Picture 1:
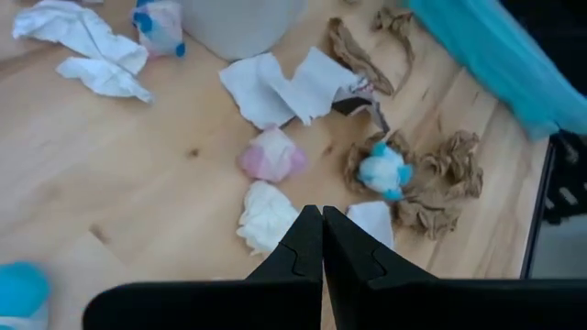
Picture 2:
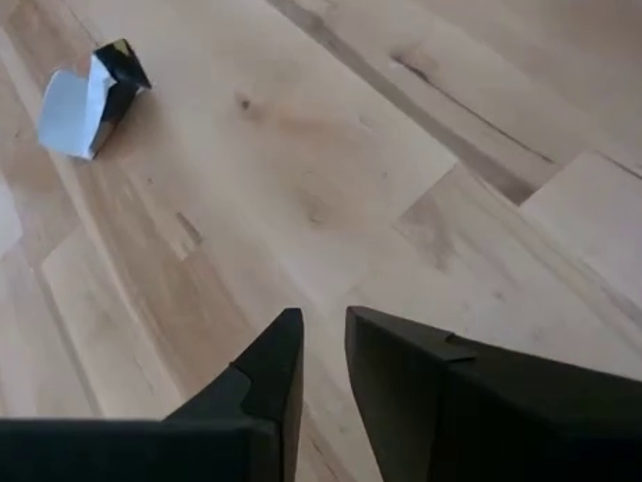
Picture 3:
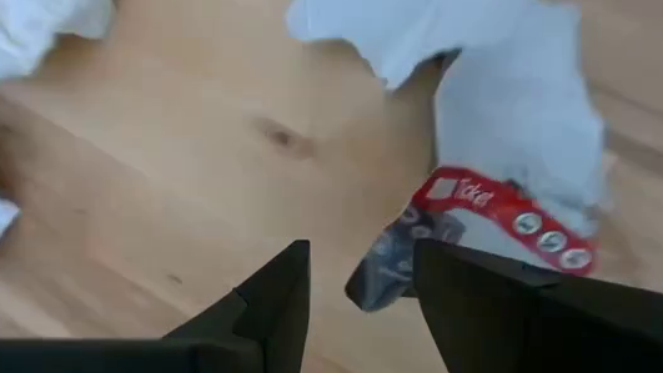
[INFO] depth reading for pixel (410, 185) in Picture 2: 206mm
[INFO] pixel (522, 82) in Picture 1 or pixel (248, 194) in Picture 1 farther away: pixel (522, 82) in Picture 1
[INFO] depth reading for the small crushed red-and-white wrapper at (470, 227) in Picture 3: 137mm
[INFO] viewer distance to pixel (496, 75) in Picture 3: 137mm
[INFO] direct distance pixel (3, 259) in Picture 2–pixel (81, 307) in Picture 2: 96mm
